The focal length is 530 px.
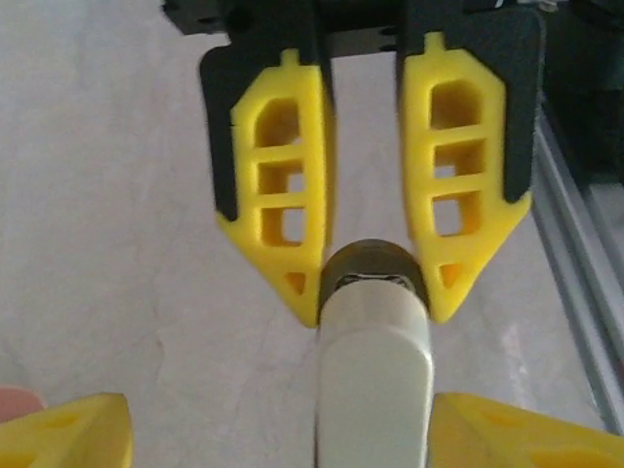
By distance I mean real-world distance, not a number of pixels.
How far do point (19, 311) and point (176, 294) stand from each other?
0.329 ft

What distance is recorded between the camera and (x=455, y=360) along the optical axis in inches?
11.74

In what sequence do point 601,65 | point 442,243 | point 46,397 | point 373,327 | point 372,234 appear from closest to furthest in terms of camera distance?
point 373,327 < point 442,243 < point 46,397 < point 372,234 < point 601,65

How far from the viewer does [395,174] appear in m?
0.375

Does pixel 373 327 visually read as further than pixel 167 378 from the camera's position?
No

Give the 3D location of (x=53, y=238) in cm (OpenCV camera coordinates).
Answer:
(-17.8, 0.3, 35.1)

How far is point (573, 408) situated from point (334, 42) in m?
0.238

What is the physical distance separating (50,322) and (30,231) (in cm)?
7.8

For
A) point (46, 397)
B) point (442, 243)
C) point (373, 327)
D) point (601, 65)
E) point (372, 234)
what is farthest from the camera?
point (601, 65)

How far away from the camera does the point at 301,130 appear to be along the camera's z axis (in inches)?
4.50

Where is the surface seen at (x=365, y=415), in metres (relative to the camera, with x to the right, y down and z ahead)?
(0.010, 0.036, 0.105)

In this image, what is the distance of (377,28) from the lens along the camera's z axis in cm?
13.8

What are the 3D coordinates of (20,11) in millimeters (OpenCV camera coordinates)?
(-299, -229, 513)

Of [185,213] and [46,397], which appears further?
[185,213]

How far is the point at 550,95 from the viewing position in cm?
40.2

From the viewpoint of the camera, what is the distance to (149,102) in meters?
0.426

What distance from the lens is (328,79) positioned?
0.128 m

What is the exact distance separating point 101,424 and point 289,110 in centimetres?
7.3

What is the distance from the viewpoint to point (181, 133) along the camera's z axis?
405 millimetres

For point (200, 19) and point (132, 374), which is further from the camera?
point (132, 374)

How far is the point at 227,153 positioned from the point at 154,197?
10.59 inches

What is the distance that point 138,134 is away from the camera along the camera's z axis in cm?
40.6

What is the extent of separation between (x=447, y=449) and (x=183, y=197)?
12.12 inches
